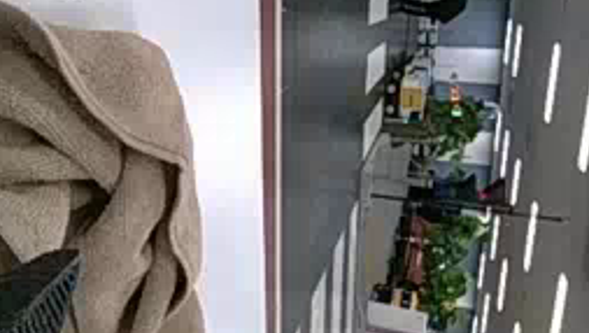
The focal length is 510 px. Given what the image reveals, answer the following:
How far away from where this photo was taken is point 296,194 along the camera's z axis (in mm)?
3932

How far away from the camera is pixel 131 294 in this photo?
12.38 inches

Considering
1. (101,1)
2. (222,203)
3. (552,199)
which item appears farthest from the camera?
(552,199)

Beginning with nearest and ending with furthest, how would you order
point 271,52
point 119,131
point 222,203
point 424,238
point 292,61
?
point 119,131
point 222,203
point 271,52
point 292,61
point 424,238

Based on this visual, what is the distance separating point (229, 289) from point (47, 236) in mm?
372

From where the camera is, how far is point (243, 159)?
1.898 feet

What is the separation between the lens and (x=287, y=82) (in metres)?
3.427

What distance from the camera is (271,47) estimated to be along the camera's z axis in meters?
2.994

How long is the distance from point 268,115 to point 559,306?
5355mm

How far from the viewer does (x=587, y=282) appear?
5.619 meters

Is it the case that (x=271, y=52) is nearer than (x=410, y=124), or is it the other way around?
(x=271, y=52)

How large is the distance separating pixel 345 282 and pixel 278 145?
3.524 metres

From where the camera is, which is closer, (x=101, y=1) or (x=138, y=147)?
(x=138, y=147)

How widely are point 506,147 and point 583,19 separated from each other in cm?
495.6

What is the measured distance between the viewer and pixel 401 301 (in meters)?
8.432

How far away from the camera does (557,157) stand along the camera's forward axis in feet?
24.292

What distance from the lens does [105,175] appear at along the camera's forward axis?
27.0cm

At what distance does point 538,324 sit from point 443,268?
3110mm

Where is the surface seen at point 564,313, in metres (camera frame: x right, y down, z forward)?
(3.307, 1.787, 6.410)

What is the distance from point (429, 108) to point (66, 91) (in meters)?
9.587

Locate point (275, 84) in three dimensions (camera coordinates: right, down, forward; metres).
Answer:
(-0.120, -0.518, 3.159)

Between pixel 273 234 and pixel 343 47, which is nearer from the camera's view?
pixel 273 234

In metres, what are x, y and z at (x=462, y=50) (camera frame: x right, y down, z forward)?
(3.968, -2.773, 11.850)
